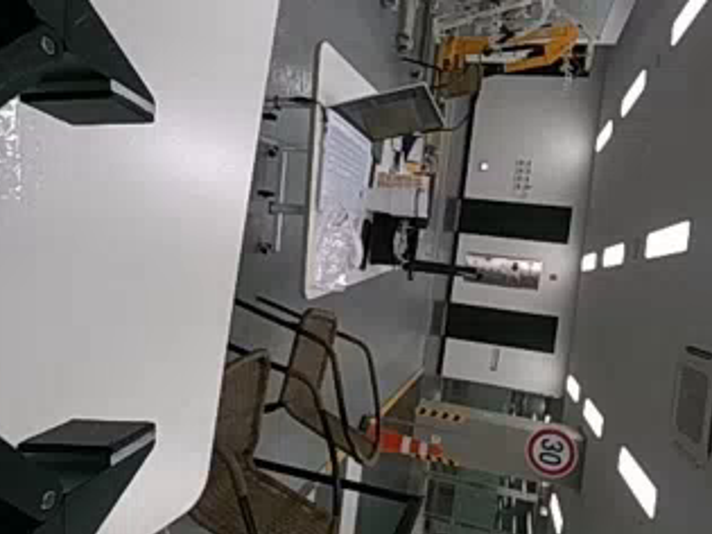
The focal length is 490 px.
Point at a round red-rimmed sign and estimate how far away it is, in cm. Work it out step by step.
Position in the image: (552, 446)
Edge pixels: (527, 453), (577, 453)
Size in pixels = 577 - 527 = 50 px
Real size: about 43.6 cm
Depth = focal length * real size / size in pixels = 490 * 43.6 / 50 = 427.3 cm
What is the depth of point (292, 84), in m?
2.56
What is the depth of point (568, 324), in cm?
984.1
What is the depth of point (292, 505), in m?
1.52
